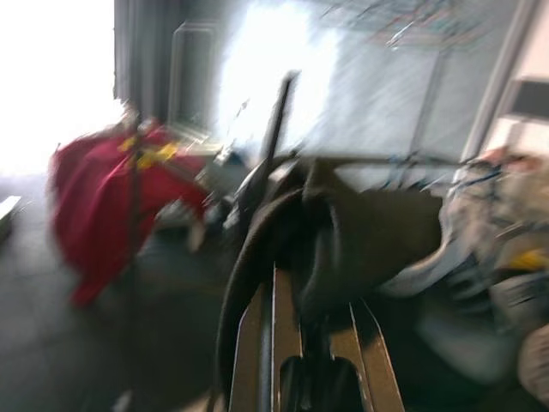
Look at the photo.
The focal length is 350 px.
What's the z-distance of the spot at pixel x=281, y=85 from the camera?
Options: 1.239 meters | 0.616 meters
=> 0.616 meters
